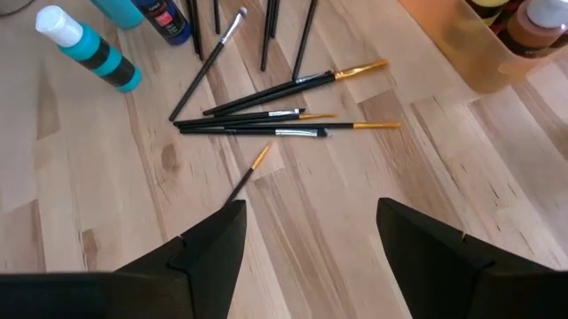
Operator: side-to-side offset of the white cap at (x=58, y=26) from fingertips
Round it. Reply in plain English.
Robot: The lateral offset of the white cap at (x=58, y=26) from the gripper fingertips is 8 inches to the left.
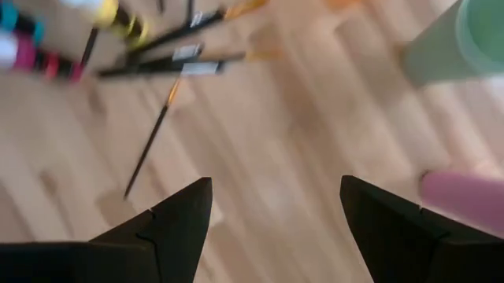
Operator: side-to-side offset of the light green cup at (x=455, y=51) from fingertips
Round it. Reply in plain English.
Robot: The lateral offset of the light green cup at (x=455, y=51) from the gripper fingertips is 6 inches to the right.
